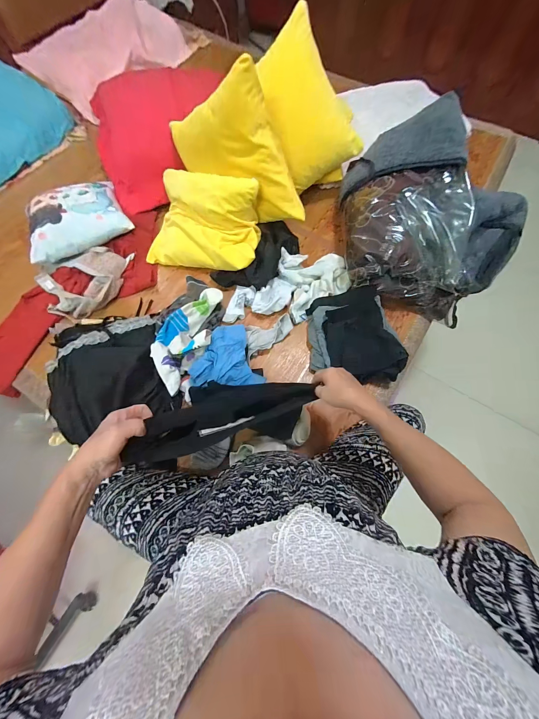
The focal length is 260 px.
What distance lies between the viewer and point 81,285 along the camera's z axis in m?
0.765

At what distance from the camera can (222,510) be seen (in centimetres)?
30.6

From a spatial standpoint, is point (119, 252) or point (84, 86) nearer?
point (119, 252)

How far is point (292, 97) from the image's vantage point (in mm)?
699

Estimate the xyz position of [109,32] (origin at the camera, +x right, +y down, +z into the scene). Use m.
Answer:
(-0.671, -1.373, 1.070)

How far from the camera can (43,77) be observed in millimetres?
1026

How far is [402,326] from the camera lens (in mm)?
750

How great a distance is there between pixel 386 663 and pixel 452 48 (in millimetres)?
2285

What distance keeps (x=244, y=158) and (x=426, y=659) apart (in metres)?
0.884

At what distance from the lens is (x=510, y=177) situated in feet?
6.032

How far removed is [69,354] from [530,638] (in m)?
0.849

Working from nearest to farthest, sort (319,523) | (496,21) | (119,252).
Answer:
(319,523) < (119,252) < (496,21)

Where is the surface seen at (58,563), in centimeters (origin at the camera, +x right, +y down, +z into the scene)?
(-25.1, 24.4, 30.5)

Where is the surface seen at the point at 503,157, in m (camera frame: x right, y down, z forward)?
(0.834, -0.719, 0.911)

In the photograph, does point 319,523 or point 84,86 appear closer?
point 319,523

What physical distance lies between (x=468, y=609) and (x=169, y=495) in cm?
50.9

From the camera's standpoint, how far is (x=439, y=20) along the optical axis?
4.157 ft

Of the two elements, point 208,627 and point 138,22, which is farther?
point 138,22

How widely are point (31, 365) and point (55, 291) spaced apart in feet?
0.731

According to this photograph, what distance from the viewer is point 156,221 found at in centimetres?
85.7

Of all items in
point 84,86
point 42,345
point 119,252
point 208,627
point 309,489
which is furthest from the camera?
point 84,86

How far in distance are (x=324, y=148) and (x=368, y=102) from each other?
0.455 metres

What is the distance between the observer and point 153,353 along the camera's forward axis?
0.648 meters
